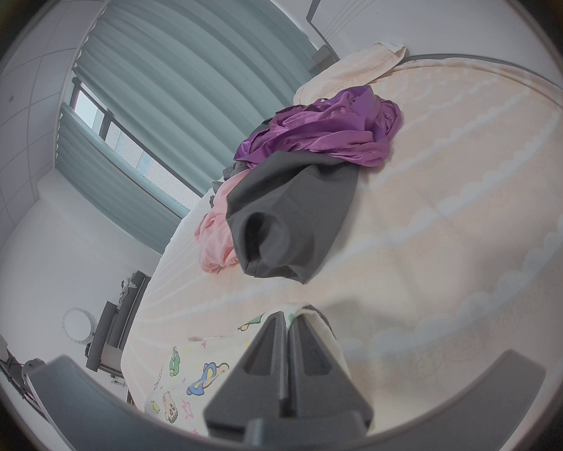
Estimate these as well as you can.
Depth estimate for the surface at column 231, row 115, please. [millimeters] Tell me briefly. Around 1178 millimetres.
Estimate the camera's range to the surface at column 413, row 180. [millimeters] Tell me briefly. That's 130 millimetres.
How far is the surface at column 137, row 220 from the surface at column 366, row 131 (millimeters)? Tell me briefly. Just about 2839 millimetres.
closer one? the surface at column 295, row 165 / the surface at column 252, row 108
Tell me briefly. It looks like the surface at column 295, row 165 is nearer.
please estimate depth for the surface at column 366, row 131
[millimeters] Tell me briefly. Around 161 millimetres.
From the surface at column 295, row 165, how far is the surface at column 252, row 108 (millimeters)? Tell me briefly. Approximately 1377 millimetres.
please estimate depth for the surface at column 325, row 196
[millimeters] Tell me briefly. That's 135 millimetres.
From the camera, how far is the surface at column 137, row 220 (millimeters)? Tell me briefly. About 1898 millimetres.
